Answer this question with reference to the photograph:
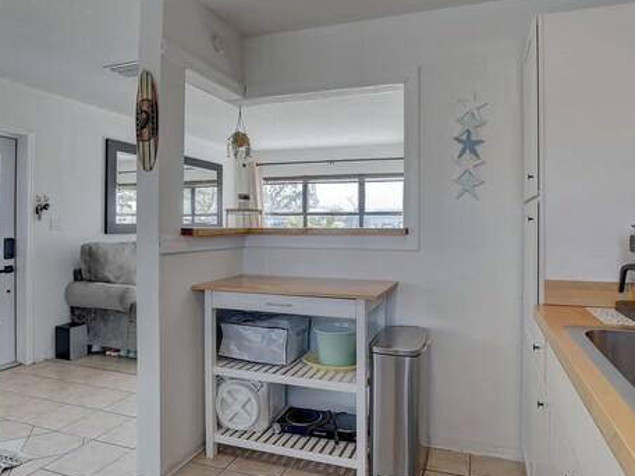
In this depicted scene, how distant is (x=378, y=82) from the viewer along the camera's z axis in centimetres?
234

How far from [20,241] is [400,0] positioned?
364cm

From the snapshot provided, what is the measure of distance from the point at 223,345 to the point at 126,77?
2.37 meters

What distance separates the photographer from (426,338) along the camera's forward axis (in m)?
2.06

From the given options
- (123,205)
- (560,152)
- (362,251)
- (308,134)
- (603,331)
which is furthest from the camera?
(308,134)

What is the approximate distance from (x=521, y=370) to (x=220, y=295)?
1.61m

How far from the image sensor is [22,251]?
3.76m

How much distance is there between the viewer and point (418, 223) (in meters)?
2.27

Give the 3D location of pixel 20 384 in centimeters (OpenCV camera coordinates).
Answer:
(-224, 111, 337)

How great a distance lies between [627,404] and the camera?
73cm

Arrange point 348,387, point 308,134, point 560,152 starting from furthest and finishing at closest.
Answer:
point 308,134, point 348,387, point 560,152

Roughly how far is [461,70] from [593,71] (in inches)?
29.7

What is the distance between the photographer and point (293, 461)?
7.27ft

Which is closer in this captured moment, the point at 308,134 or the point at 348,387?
the point at 348,387

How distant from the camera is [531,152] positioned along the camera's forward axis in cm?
175

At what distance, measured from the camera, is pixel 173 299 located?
213cm

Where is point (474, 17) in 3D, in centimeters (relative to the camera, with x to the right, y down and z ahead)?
(86, -121, 215)

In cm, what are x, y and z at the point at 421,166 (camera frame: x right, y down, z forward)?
(59, -40, 226)

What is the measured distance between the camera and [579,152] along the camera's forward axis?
155 centimetres

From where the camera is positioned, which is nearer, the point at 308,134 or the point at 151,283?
the point at 151,283

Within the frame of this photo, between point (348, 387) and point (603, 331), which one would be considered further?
point (348, 387)

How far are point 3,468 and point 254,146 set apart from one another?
17.7 ft

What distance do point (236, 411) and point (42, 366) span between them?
7.97 ft
